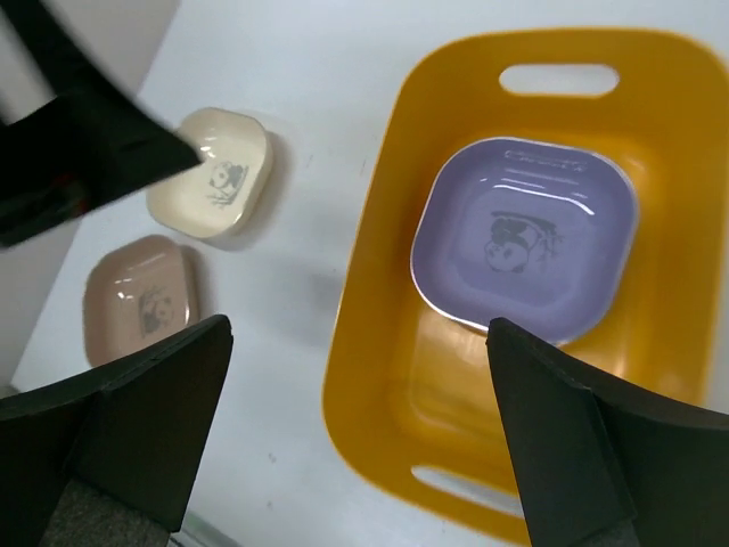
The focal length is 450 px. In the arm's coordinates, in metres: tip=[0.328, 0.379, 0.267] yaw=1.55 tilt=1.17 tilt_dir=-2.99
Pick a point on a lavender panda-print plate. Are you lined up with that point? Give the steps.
Lavender panda-print plate: pixel (527, 227)
Spot straight below the gripper: (478, 367)
Error right in the image ≈ 0.049 m
Error up in the image ≈ 0.104 m
Image right, in the arm's axes = (cos(yaw), sin(yaw)) = (cos(1.55), sin(1.55)) = (0.021, 1.000)
Image up, in the arm's axes = (-sin(yaw), cos(yaw)) = (-1.000, 0.021)
Move = error right × image right + error up × image up = 0.049 × (0.021, 1.000) + 0.104 × (-1.000, 0.021) = (-0.103, 0.051) m
Goal = tip + move = (0.328, 0.379) + (-0.103, 0.051) = (0.225, 0.430) m
Distance to move = √((-0.103)² + 0.051²) = 0.115 m
Lined up (within 0.02 m)? 0.115 ≥ 0.02, so no
